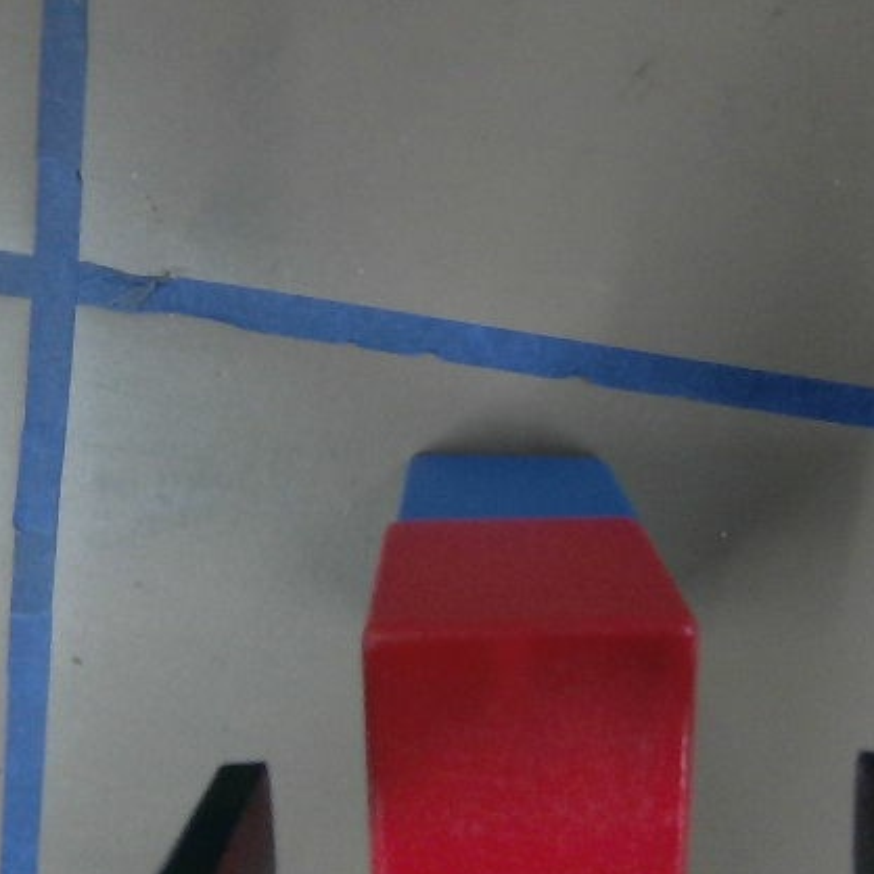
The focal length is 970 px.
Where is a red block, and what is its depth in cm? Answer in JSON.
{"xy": [527, 714], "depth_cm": 14.4}
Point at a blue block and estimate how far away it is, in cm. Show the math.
Pixel: (511, 484)
Edge pixels: (404, 487), (619, 487)
Size in the image = 619 - 404 = 215 px
Actual size: about 4.8 cm
Distance = focal length * actual size / size in the image = 970 * 4.8 / 215 = 21.7 cm
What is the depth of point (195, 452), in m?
0.233
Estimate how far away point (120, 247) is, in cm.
22.0
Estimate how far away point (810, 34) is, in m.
0.214
